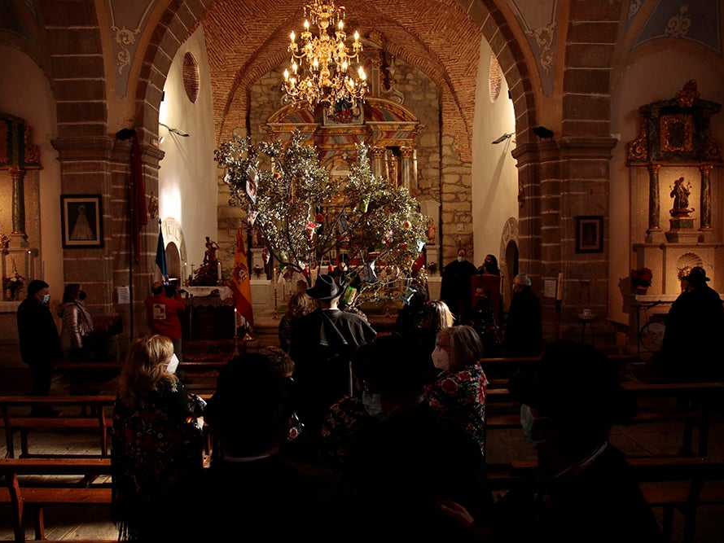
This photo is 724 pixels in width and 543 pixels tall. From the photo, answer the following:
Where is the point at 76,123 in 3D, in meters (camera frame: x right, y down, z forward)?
(-4.32, -2.24, 8.70)

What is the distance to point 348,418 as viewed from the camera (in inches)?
96.7

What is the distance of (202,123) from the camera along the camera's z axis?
605 inches

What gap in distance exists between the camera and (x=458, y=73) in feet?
54.1

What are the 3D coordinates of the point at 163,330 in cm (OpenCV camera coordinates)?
(-248, 73, 717)

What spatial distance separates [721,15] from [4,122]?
11440 millimetres

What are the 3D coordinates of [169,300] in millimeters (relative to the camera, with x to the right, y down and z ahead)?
(-2420, 369, 7242)

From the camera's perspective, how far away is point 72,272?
8747mm

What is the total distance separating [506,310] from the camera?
13.1 m

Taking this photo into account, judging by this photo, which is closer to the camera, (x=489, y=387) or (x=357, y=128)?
(x=489, y=387)

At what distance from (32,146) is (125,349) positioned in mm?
3455

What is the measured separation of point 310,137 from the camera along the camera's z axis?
17857 mm

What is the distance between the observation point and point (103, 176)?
8.66 m

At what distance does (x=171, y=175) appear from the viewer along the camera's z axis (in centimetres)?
1258

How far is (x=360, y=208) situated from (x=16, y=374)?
18.3 feet

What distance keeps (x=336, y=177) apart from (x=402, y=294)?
10112mm

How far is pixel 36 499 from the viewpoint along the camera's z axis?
339 centimetres

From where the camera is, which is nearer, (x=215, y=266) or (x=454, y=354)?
(x=454, y=354)

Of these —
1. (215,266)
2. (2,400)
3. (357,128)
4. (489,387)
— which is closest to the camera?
(2,400)

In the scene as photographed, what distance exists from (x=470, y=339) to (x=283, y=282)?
11.9 metres

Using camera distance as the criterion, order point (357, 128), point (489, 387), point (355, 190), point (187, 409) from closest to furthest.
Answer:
1. point (187, 409)
2. point (489, 387)
3. point (355, 190)
4. point (357, 128)

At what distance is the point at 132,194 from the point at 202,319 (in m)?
2.63

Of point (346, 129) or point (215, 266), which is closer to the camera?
point (215, 266)
